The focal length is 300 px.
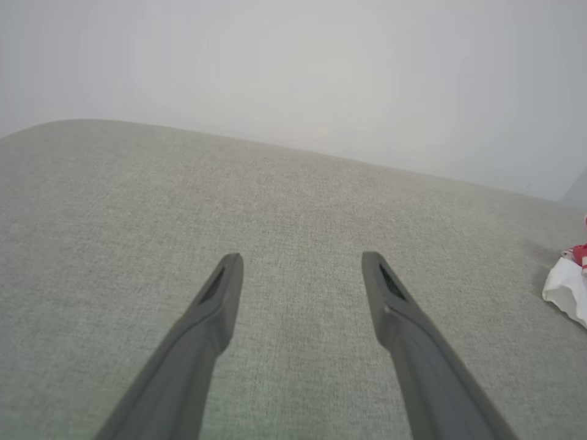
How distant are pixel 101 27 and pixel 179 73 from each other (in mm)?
124

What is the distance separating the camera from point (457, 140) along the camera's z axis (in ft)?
1.77

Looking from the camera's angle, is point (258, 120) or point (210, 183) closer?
point (210, 183)

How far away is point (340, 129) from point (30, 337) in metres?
0.48

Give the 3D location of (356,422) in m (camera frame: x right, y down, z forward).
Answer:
(0.033, 0.107, 0.158)

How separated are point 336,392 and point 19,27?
2.096 feet

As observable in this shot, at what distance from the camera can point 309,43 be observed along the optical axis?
448 mm

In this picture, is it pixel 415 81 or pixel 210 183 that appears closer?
pixel 210 183

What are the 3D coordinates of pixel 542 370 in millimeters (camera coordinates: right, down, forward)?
(165, 101, 190)

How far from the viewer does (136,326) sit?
0.18 meters

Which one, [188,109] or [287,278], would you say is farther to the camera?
[188,109]

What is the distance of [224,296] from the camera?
0.270 ft

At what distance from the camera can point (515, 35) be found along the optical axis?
1.434 ft

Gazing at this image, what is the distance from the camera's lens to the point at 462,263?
0.26 metres

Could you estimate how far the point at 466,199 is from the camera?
1.155 feet

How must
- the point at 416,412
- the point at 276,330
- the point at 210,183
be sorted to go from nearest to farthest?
the point at 416,412, the point at 276,330, the point at 210,183

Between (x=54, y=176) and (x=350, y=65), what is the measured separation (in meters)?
0.42

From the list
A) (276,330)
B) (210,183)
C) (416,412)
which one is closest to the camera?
(416,412)

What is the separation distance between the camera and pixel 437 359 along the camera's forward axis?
0.216 feet

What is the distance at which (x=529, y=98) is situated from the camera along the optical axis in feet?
1.62

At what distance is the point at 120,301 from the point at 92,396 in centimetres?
5.4

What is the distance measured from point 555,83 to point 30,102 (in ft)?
2.97

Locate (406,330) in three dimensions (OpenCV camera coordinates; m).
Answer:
(0.028, 0.028, 0.075)
